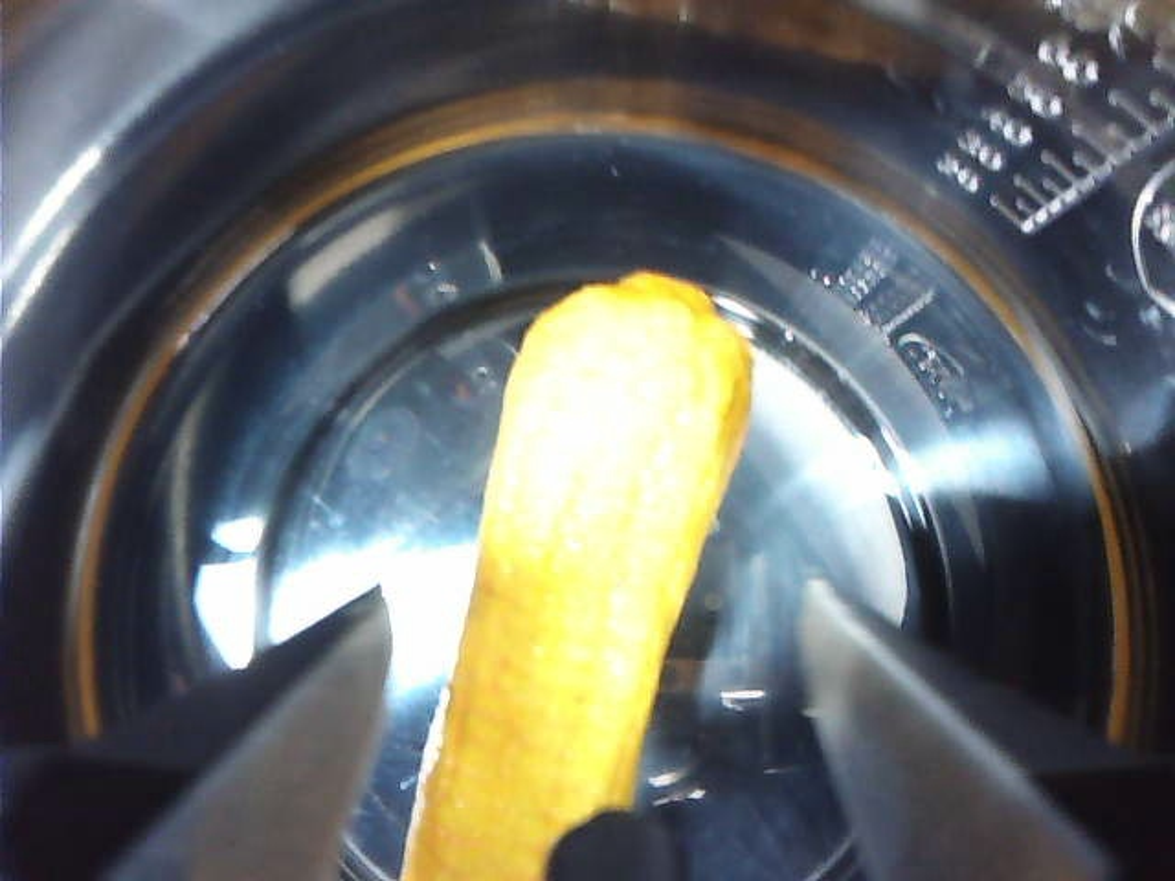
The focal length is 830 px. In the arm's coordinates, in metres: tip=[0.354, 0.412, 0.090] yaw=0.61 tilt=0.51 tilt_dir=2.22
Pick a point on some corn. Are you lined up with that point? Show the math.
Corn: pixel (608, 608)
Going straight down, the gripper lands at: (601, 597)
Error right in the picture ~ 0.001 m
Error up in the picture ~ 0.000 m
Picture right, in the arm's axes = (cos(yaw), sin(yaw)) = (cos(0.61), sin(0.61)) = (0.820, 0.573)
Picture up, in the arm's axes = (-sin(yaw), cos(yaw)) = (-0.573, 0.820)
Move = error right * picture right + error up * picture up = 0.001 * (0.820, 0.573) + 0.000 * (-0.573, 0.820) = (0.001, 0.001) m
New position = tip + move = (0.354, 0.412) + (0.001, 0.001) = (0.355, 0.413) m
Length of the move = sqrt(0.001**2 + 0.001**2) = 0.001 m
Lined up (within 0.02 m)? 0.001 < 0.02, so yes
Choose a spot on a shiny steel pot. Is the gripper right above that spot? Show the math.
Shiny steel pot: pixel (182, 221)
Going straight down, the gripper lands at: (601, 597)
Error right in the picture ~ -0.065 m
Error up in the picture ~ 0.057 m
Picture right, in the arm's axes = (cos(yaw), sin(yaw)) = (cos(0.61), sin(0.61)) = (0.820, 0.573)
Picture up, in the arm's axes = (-sin(yaw), cos(yaw)) = (-0.573, 0.820)
Move = error right * picture right + error up * picture up = -0.065 * (0.820, 0.573) + 0.057 * (-0.573, 0.820) = (-0.086, 0.009) m
New position = tip + move = (0.354, 0.412) + (-0.086, 0.009) = (0.268, 0.421) m
Length of the move = sqrt((-0.086)**2 + 0.009**2) = 0.086 m
Lined up (within 0.02 m)? 0.086 >= 0.02, so no
